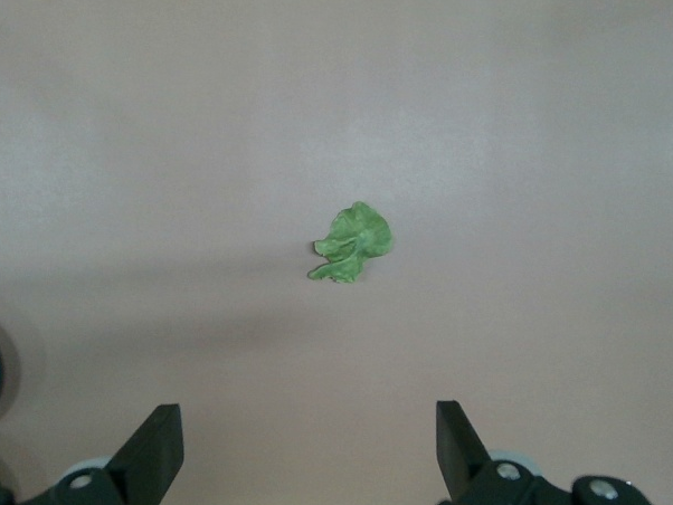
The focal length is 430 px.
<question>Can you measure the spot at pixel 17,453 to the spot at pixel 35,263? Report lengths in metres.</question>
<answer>It's about 0.280 metres.</answer>
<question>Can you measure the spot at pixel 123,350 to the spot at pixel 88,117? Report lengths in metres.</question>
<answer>It's about 0.323 metres.</answer>
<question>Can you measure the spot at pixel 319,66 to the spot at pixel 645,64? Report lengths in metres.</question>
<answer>It's about 0.460 metres.</answer>
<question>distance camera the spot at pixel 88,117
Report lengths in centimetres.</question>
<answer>Maybe 57.7 centimetres.</answer>
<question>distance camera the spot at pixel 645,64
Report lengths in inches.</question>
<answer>Its depth is about 23.7 inches.</answer>
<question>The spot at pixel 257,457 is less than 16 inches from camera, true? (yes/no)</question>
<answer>no</answer>
